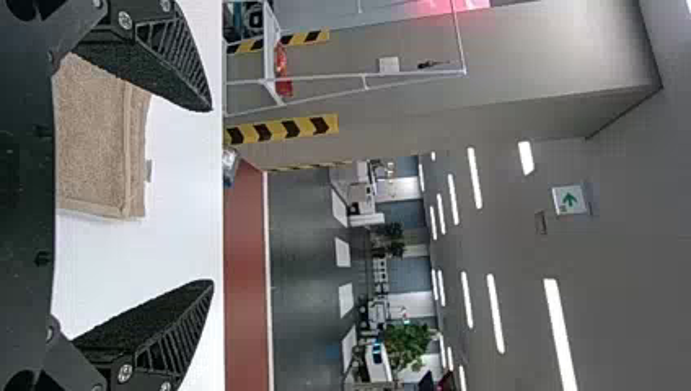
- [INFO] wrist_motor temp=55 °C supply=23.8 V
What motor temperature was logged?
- The logged motor temperature was 55 °C.
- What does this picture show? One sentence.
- A black gripper is over a folded brown towel on a white surface, with a large indoor space with ceiling lights, plants and striped hazard markings appearing sideways behind it.
- Give me the range from the camera to the spot at pixel (299, 20). Reply in plain English.
- 2.38 meters, roughly.
- Tell me how far into the scene the towel at (93, 139) sits, measured from the camera. Reply in plain English.
- It's roughly 0.32 meters from the lens.
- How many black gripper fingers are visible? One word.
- Two
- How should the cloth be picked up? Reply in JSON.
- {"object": "cloth", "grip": "pinch a folded edge", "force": "gentle", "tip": "lift slowly so it stays folded"}
- So how far away from us is the spot at pixel (272, 295) in this picture? Reply in plain English.
- The depth is 3.16 meters.
- Along the viewing direction, how far away is the spot at pixel (64, 74)? Reply in plain English.
- Estimated at 0.30 meters.
